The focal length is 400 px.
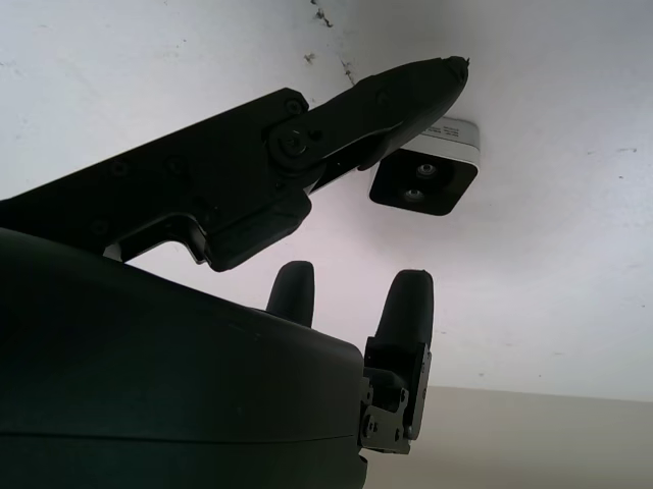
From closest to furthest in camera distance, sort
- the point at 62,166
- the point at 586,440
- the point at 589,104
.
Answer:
the point at 589,104 → the point at 62,166 → the point at 586,440

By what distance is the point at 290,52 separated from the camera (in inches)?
6.13

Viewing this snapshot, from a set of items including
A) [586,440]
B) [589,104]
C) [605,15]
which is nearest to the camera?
[605,15]

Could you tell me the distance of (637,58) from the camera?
0.130 m

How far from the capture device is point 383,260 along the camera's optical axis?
293 mm

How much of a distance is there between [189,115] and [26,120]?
0.107 metres

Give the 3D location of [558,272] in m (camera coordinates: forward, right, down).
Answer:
(0.266, 0.149, 0.018)

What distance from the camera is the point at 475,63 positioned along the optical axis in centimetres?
14.3

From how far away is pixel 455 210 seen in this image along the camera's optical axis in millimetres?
225

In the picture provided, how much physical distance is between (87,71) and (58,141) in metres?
0.074

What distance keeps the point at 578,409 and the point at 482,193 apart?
0.545m

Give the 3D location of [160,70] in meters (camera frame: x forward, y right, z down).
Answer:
(0.176, -0.077, -0.077)

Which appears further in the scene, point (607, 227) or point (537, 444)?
point (537, 444)

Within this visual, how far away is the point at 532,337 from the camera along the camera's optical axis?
1.269ft

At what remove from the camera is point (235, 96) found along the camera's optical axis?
18.1 cm

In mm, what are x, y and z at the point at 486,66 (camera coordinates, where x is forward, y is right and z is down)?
(144, 55, -65)

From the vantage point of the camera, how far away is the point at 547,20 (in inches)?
4.93

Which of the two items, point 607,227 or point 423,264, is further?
point 423,264

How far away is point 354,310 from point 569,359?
242 mm

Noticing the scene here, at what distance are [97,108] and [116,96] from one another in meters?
0.019

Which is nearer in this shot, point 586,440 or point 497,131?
point 497,131

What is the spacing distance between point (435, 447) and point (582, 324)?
444mm

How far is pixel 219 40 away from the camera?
15.7 cm
